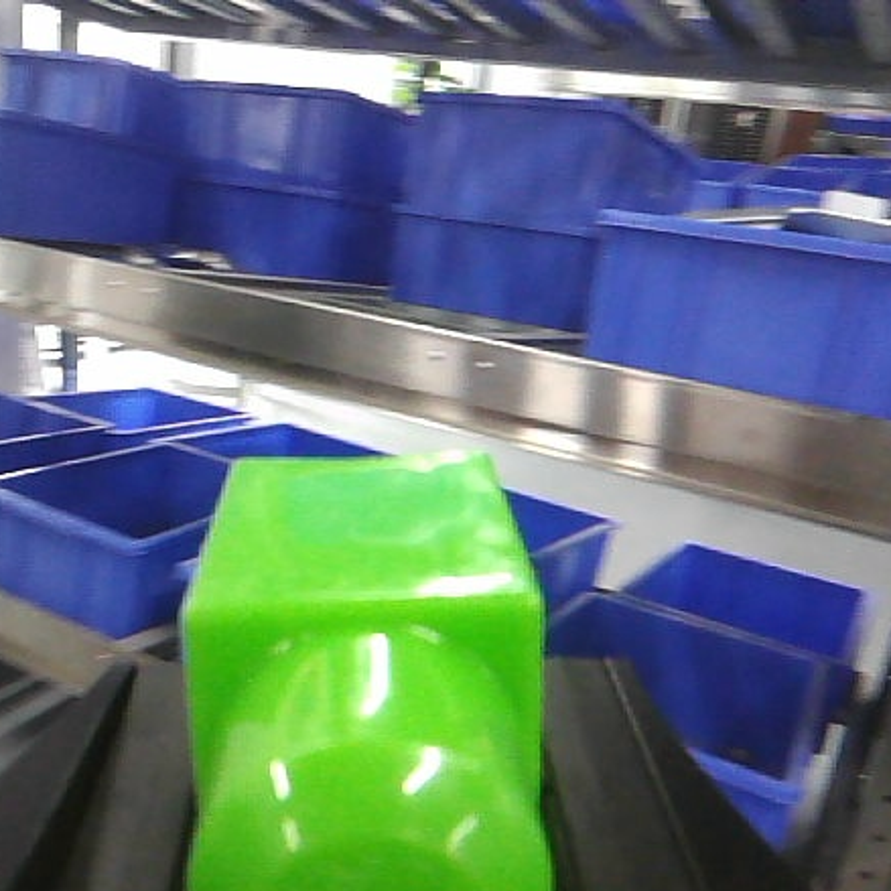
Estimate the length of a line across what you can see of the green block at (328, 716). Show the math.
Real size: about 3.1 cm
Opposite edges: (189, 720), (542, 712)
Size in the image = sqrt((542 - 189)^2 + (720 - 712)^2) = 353 px
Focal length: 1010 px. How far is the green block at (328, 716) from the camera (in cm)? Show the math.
Distance from the camera = focal length * real size / size in the image = 1010 * 3.1 / 353 = 8.9 cm
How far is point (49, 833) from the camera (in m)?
0.08
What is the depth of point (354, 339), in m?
1.11
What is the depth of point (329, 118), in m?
1.66
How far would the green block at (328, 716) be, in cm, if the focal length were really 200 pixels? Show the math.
Distance from the camera = focal length * real size / size in the image = 200 * 3.1 / 353 = 1.8 cm
